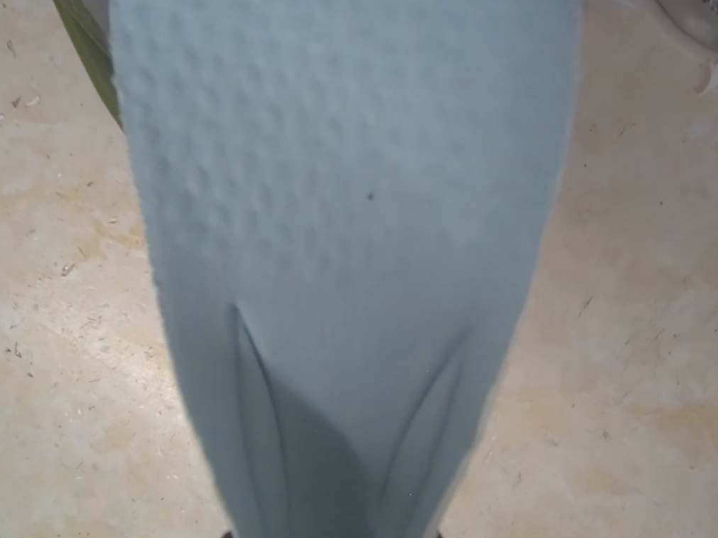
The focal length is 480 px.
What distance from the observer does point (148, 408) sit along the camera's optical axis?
0.814 ft

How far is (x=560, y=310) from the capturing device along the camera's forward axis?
0.249m

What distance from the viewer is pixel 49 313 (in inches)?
9.45

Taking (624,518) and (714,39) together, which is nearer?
(714,39)

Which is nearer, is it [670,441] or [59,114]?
[59,114]

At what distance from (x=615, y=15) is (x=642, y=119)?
1.89 inches

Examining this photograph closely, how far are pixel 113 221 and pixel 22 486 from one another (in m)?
0.146

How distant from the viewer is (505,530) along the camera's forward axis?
262mm

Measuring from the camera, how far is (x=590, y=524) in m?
0.263

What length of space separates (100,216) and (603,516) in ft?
0.991

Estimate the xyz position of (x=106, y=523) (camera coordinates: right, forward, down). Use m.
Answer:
(-0.139, 0.255, 0.130)

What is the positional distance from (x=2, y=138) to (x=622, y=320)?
32.5cm

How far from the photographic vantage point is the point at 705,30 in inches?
8.88

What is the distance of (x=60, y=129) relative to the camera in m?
0.229

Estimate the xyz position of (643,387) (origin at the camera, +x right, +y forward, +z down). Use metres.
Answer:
(0.146, 0.255, 0.057)

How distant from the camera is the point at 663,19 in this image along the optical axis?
9.18 inches

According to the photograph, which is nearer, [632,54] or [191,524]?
[632,54]

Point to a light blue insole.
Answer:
(346, 112)
